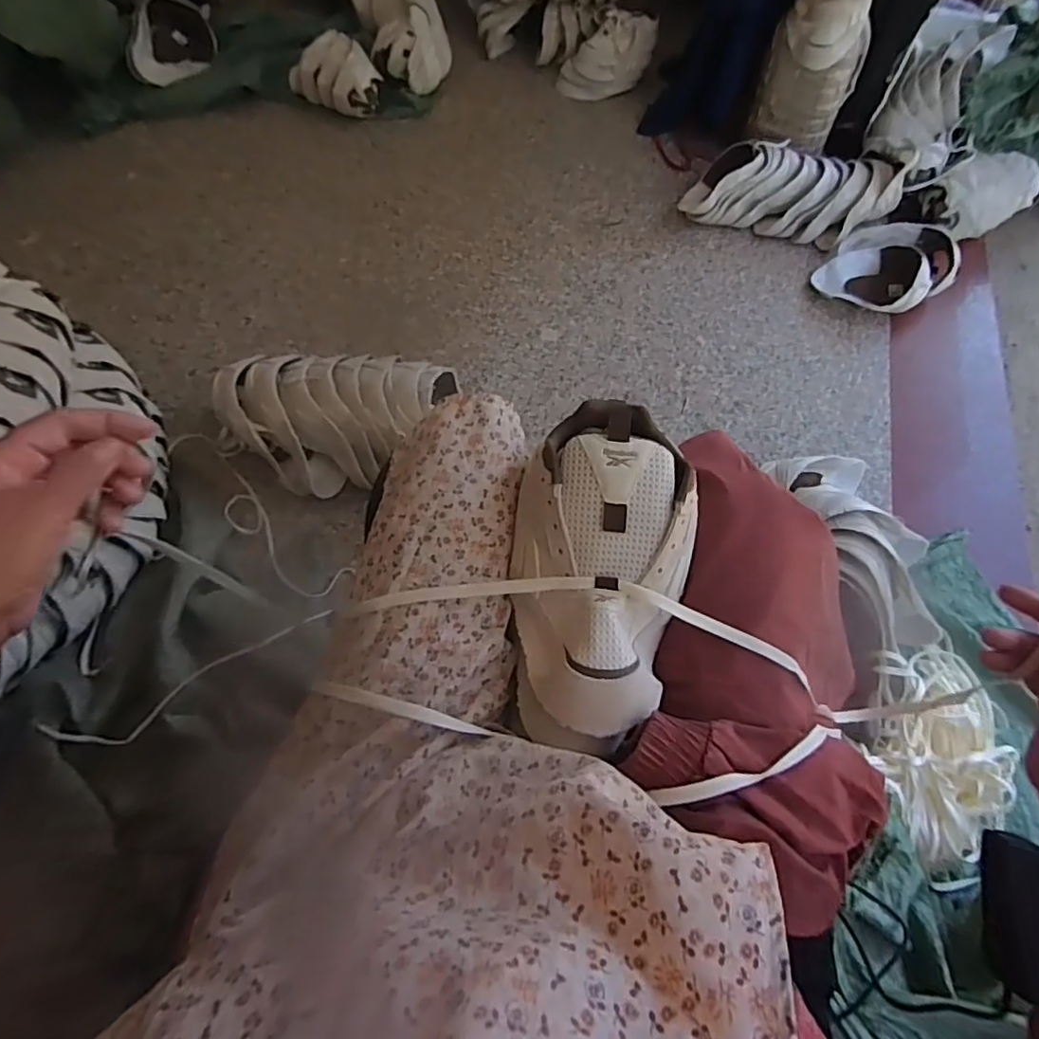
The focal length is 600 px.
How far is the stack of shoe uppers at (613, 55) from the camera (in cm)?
147.8
